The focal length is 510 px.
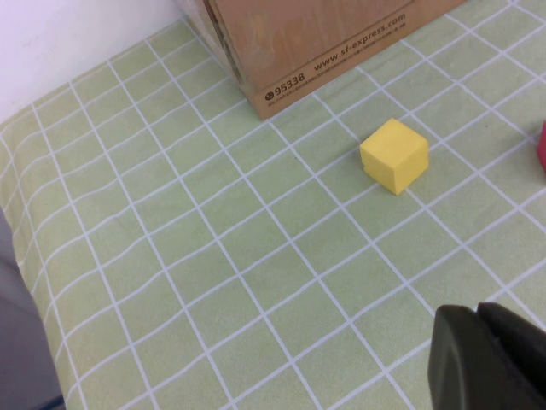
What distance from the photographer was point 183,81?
0.538m

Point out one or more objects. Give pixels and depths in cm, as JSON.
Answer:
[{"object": "yellow cube", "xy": [395, 155], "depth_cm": 38.0}]

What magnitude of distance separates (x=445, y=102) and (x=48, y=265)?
37.0 cm

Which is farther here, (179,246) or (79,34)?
(79,34)

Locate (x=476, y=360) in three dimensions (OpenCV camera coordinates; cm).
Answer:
(3.4, 2.5, 8.6)

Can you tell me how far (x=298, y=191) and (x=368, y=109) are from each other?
0.100 metres

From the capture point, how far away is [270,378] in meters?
0.353

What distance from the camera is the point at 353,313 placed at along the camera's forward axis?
1.188 feet

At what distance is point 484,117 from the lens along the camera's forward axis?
42.0cm

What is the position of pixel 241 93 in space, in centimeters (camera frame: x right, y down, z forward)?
(-2.9, -11.6, 50.7)

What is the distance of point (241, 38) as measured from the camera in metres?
0.393

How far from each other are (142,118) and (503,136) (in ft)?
1.099

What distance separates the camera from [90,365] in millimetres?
391

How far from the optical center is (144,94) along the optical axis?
54.2 cm

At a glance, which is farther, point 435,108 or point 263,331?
point 435,108

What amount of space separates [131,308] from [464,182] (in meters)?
0.276

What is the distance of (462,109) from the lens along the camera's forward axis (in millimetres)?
430

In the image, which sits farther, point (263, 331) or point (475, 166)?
point (475, 166)
